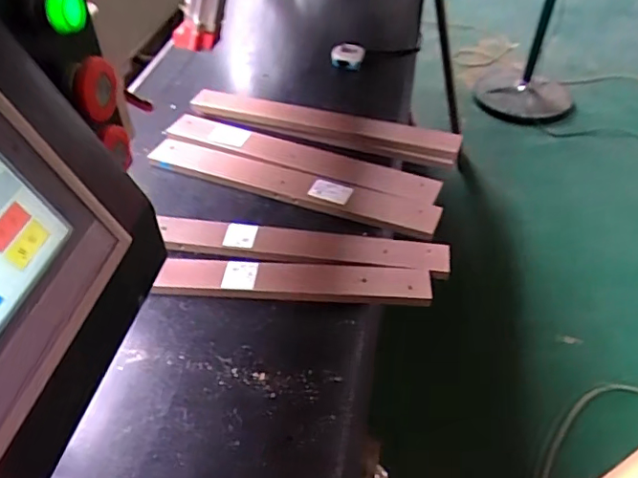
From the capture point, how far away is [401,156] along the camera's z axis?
3.305ft

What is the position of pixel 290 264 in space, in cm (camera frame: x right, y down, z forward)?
(-4.0, 3.5, 76.7)

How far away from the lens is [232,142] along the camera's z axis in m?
1.024

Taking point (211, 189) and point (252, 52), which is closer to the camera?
point (211, 189)

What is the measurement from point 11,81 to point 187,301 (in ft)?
1.571

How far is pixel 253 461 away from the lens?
0.575 m

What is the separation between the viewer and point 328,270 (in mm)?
759

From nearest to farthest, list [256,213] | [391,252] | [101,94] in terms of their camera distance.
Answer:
[101,94] → [391,252] → [256,213]

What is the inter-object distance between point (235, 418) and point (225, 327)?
132 millimetres

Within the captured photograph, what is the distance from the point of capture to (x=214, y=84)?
3.986 feet

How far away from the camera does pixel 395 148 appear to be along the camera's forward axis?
3.311 ft

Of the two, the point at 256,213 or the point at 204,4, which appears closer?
the point at 256,213

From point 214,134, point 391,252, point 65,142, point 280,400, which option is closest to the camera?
point 65,142

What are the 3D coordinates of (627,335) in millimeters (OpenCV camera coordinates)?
(1028, 321, 1892)

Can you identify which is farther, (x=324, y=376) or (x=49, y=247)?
(x=324, y=376)

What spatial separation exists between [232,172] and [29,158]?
0.694 meters

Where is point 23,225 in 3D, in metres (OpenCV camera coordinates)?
(-0.136, -0.006, 0.247)

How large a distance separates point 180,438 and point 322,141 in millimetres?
632

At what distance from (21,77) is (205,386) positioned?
43.8cm

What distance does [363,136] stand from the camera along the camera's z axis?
3.331 ft

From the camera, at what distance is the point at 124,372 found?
65.6 cm

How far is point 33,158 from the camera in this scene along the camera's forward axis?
25.5cm

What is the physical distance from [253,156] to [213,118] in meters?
0.191
